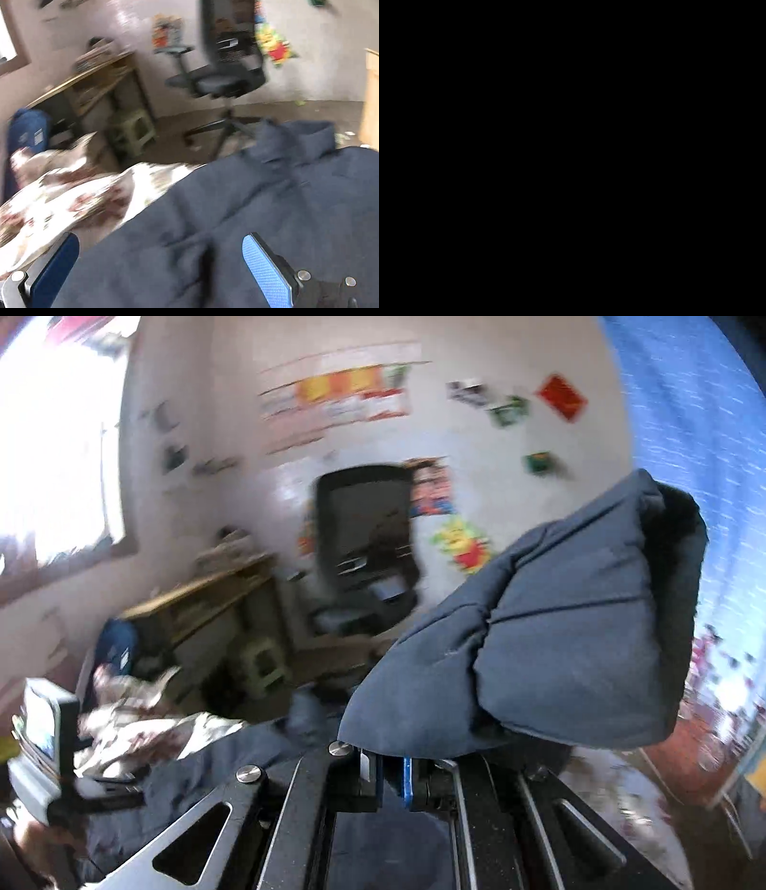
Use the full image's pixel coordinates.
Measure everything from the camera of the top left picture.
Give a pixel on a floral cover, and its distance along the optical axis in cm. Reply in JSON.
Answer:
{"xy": [63, 205], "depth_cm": 34.3}

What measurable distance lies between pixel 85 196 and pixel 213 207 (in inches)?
10.80

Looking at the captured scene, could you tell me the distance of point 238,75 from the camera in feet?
2.746

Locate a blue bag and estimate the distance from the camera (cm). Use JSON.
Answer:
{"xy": [28, 129], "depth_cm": 52.7}

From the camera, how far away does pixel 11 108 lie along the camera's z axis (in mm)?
622

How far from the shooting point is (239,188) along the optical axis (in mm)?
331

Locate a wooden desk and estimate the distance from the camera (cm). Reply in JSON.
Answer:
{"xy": [89, 81], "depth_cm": 84.4}

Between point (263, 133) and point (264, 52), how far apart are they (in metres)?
1.496

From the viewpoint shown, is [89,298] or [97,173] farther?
[97,173]

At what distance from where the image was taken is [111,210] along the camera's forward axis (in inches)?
15.01

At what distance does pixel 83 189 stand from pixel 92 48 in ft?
4.224

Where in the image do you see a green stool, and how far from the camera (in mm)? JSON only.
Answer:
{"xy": [139, 126], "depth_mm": 1448}

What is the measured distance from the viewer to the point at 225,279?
22.2cm

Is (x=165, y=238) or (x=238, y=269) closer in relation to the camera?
(x=238, y=269)

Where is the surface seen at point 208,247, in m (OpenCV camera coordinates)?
(0.032, 0.139, 0.271)

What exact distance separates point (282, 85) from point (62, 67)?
1.801 metres

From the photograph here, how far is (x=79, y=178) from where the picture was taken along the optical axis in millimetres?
494

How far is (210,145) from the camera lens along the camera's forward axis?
4.356ft

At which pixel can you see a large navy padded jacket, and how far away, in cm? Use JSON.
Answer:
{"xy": [275, 211], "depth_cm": 29.0}

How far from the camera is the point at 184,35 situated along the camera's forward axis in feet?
4.681

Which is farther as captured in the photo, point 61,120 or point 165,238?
point 61,120

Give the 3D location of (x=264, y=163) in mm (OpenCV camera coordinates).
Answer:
(152, 15, 372)

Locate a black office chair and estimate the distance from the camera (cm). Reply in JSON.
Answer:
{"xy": [228, 53], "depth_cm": 78.2}
